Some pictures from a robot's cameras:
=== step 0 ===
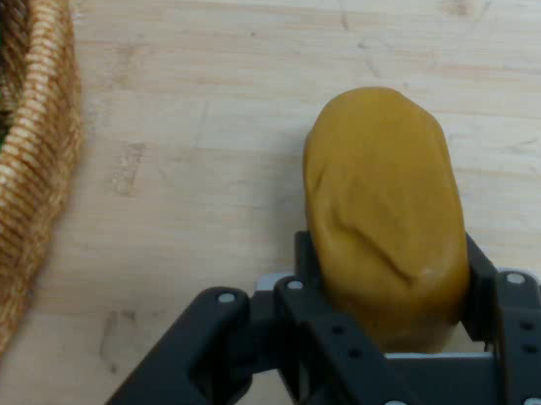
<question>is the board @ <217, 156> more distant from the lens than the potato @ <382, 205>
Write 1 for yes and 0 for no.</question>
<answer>1</answer>
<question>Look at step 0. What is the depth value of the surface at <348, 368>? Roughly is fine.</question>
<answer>approx. 11 cm</answer>
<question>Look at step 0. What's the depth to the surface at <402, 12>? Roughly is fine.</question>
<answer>approx. 27 cm</answer>
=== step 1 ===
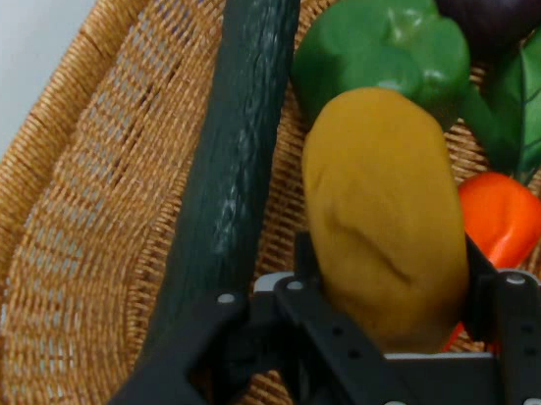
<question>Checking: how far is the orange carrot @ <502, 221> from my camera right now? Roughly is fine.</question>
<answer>approx. 24 cm</answer>
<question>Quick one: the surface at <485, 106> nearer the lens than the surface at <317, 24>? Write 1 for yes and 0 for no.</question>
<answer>0</answer>
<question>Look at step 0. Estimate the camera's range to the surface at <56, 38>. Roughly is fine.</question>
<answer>approx. 17 cm</answer>
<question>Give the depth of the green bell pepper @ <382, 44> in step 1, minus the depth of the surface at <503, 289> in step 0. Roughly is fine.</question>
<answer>10 cm</answer>
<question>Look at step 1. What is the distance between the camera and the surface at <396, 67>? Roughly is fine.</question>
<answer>approx. 24 cm</answer>
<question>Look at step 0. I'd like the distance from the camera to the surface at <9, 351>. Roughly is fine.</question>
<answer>approx. 21 cm</answer>
